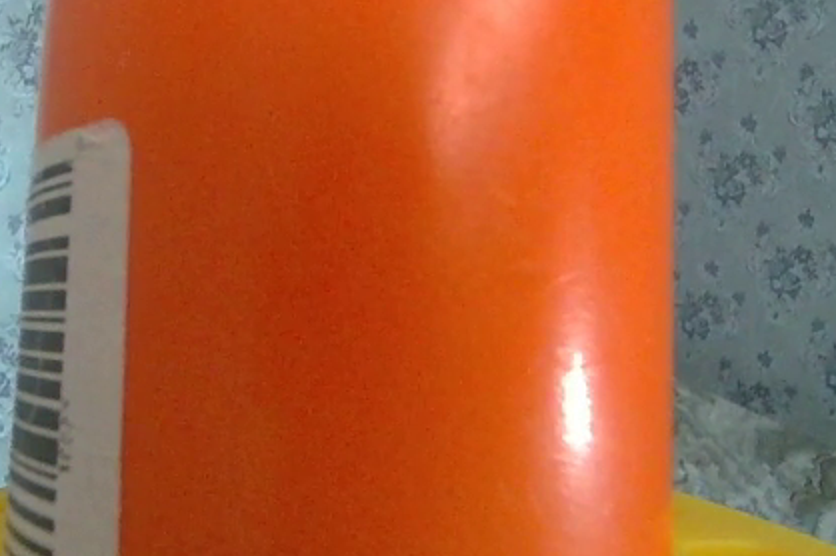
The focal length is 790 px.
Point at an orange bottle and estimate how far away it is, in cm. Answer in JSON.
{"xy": [361, 17], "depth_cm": 5.0}
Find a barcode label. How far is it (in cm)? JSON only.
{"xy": [69, 425], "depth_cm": 5.5}
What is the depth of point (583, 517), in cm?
5.2
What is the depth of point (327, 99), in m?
0.05
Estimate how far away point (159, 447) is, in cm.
5.2
